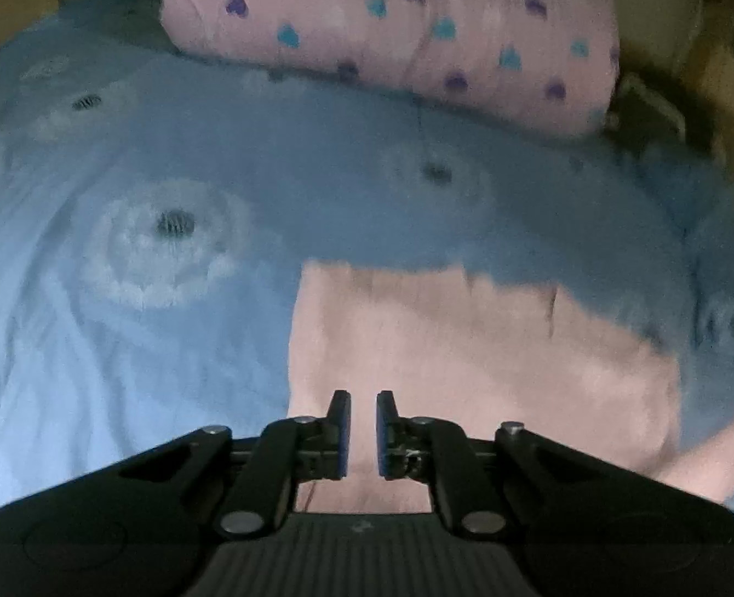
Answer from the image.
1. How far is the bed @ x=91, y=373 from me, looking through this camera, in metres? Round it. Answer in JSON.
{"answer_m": 0.29}
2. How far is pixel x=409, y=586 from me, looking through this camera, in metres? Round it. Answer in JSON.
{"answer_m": 0.05}
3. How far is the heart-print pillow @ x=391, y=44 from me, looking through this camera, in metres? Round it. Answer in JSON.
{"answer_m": 0.61}
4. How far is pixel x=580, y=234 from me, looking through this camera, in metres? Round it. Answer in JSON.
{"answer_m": 0.59}
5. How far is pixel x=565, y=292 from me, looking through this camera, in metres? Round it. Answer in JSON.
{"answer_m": 0.49}
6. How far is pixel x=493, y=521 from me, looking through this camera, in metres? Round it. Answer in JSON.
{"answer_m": 0.06}
